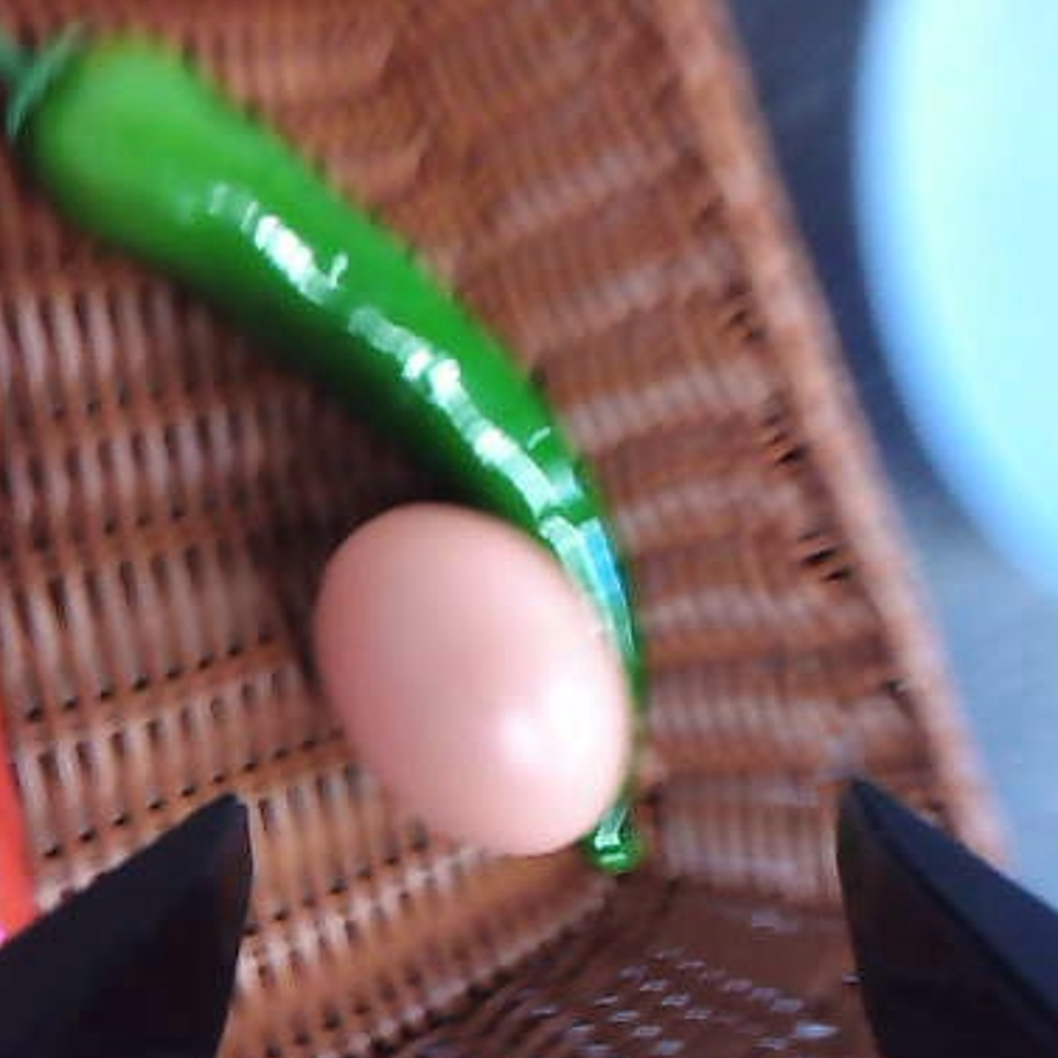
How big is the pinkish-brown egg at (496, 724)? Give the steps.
True span ≈ 5.9 cm
Edge pixels: (390, 511), (557, 845)
Span in the image = √((557 - 390)² + (845 - 511)²) = 373 px
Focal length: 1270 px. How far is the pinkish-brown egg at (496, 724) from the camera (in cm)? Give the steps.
Depth = focal length × true span / span in the image = 1270 × 5.9 / 373 = 20.1 cm
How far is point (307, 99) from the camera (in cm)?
23.8
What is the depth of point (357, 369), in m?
0.210
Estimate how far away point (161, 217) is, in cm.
19.1
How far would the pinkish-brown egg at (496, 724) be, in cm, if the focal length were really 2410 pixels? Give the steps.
Depth = focal length × true span / span in the image = 2410 × 5.9 / 373 = 38.1 cm
